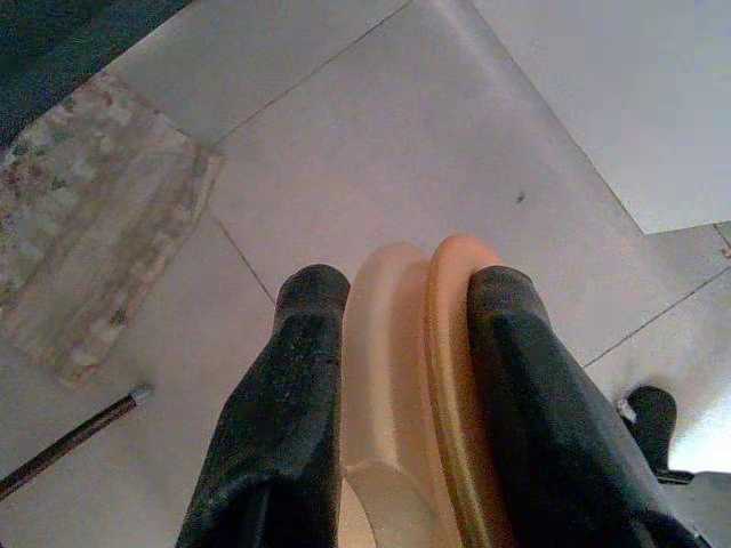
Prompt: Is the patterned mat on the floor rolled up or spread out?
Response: Spread out

Prompt: From where this photo was taken, how far away is the patterned mat at (93, 218)?
Response: 70.0cm

Prompt: What's the z-distance of the thin stick at (69, 438) from the camera?
Response: 64.5cm

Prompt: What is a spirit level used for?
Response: A spirit level is used to check whether a surface is perfectly horizontal or vertical.

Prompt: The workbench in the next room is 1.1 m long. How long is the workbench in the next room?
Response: The workbench in the next room is 1.1 m long.

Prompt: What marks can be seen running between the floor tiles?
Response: Thin dark straight lines

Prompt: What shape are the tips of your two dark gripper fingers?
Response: The tips of my gripper fingers are rounded.

